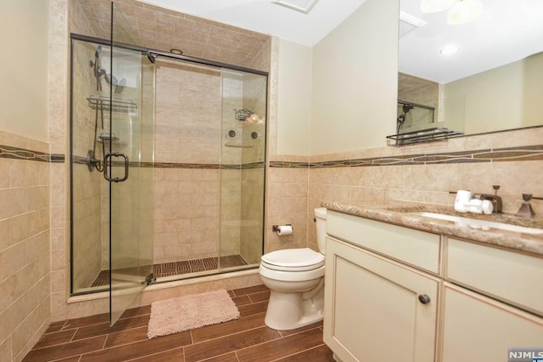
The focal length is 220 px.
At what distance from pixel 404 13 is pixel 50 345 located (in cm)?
304

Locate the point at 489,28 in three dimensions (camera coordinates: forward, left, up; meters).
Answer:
(1.10, -1.07, 0.75)

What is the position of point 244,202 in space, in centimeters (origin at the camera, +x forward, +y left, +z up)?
(249, 30, -25)

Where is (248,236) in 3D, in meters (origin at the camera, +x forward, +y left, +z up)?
(2.44, 0.26, -0.62)

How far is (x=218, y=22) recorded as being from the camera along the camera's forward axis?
6.45 ft

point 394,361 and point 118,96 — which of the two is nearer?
point 394,361

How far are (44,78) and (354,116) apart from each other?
223 centimetres

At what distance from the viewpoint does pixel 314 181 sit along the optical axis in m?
2.27

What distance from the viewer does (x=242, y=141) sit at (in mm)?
2496

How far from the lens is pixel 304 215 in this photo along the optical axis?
2343 millimetres

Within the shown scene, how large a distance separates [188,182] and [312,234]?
1574mm

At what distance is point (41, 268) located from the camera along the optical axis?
55.8 inches

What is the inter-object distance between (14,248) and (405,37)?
261cm

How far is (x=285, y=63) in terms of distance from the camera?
2232 millimetres

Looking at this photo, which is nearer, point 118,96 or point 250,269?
point 118,96

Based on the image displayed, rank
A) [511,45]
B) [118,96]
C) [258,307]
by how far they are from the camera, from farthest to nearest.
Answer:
[258,307], [118,96], [511,45]

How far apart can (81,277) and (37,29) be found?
1755 millimetres

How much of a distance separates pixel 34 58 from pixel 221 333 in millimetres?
2108

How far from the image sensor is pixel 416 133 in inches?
53.4

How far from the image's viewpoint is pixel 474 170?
1104mm

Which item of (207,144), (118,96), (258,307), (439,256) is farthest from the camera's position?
(207,144)

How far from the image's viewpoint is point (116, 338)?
1409mm

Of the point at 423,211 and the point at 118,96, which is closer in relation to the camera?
the point at 423,211
